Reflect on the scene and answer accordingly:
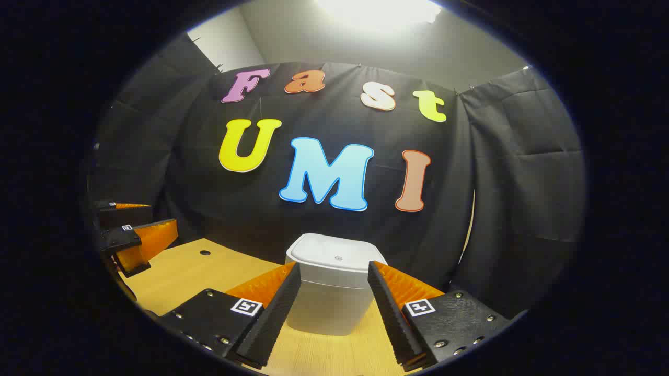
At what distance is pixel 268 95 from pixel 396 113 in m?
0.695

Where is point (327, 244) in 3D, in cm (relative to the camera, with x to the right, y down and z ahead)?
(-2.3, 15.0, 40.5)

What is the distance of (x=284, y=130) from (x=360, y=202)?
0.507m

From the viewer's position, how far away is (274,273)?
0.384 ft

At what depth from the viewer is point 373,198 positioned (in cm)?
69.5

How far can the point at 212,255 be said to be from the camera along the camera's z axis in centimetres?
58.0

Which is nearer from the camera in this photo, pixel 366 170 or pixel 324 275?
pixel 324 275

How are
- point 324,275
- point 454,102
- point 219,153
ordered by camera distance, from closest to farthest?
point 324,275 < point 219,153 < point 454,102

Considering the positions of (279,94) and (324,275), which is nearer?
(324,275)

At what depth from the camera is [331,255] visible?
0.333m

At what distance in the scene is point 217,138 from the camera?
66.8 centimetres

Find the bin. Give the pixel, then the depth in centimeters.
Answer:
[334,282], 27.2 centimeters

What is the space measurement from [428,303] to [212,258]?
0.840 meters

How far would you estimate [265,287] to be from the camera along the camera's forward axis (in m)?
0.092

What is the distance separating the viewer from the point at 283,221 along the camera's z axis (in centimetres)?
68.6

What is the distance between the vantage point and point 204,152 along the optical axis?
0.657 m

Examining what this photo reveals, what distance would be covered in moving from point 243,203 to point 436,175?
935 millimetres

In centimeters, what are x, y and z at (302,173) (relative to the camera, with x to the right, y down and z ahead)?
(-14.2, -9.4, 67.2)
